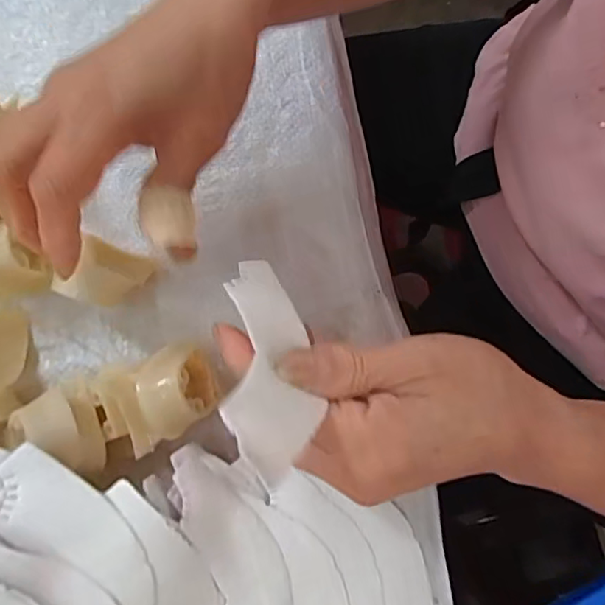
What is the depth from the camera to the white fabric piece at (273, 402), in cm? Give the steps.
Edge pixels: (239, 264), (295, 462)
True size parallel to the image plane ≈ 7.6 cm
Apparent size = √((295 − 239)² + (462 − 264)²) = 206 px
Focal length ≈ 560 px
Depth = focal length × true size / apparent size = 560 × 7.6 / 206 = 20.7 cm
